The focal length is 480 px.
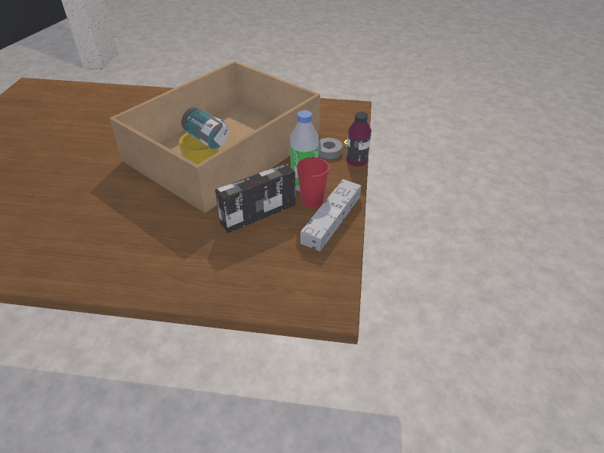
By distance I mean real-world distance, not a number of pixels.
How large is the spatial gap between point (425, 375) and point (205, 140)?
1131 mm

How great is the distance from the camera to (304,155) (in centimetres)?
102.1

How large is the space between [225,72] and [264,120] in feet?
0.547

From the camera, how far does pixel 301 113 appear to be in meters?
0.987

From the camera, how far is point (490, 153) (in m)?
2.668

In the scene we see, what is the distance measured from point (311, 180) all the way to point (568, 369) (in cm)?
130.9

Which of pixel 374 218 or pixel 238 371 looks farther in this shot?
pixel 374 218

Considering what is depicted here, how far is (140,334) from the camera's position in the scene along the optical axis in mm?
1791

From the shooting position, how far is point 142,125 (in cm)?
116.0

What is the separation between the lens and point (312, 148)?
3.324 feet

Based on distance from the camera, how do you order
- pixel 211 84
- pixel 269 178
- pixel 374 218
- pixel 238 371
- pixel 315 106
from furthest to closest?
pixel 374 218, pixel 238 371, pixel 211 84, pixel 315 106, pixel 269 178

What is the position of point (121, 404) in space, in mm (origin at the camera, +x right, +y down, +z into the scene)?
(-601, 593, 1589)

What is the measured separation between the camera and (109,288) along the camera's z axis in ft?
2.886

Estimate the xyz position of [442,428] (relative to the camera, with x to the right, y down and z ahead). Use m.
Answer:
(0.453, 0.650, 1.534)

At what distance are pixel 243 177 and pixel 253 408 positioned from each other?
87.0cm

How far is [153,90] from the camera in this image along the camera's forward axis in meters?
1.441

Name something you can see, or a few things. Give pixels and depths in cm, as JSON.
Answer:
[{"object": "box", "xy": [330, 215], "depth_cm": 97.5}, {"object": "cup", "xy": [312, 183], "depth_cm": 99.1}, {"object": "bottle", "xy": [359, 140], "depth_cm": 111.0}, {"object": "jar", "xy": [204, 127], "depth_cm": 108.2}]

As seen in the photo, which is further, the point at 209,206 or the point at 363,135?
the point at 363,135
